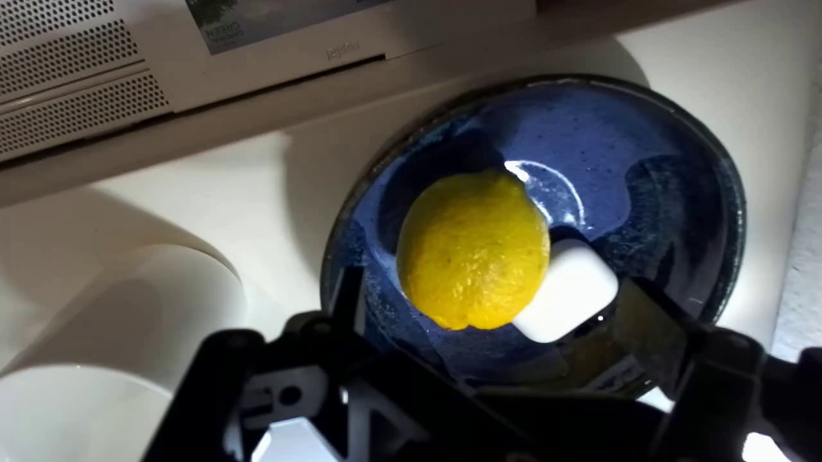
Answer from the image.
The breadth of the lemon is about 3in.
The direct distance between the lemon @ (475, 244) and the blue bowl @ (623, 167) works out to 4in.
Between the blue bowl and the lemon, the greater distance from the camera belongs to the blue bowl.
